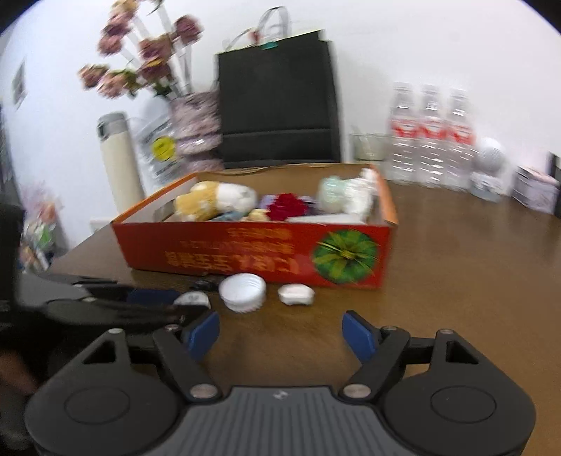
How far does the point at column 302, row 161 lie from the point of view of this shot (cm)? The point at column 302, row 161 sits about 49.1 cm away.
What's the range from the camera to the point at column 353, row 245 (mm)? The camera is 214 mm from the point at column 353, row 245.
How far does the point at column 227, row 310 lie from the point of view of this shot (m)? The camera is 0.236 m from the point at column 227, row 310.
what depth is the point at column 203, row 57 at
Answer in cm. Close to 51.5 cm.
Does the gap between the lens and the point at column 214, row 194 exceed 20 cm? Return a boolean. True
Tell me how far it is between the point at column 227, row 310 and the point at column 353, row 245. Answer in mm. Roughly 128 mm in a straight line.
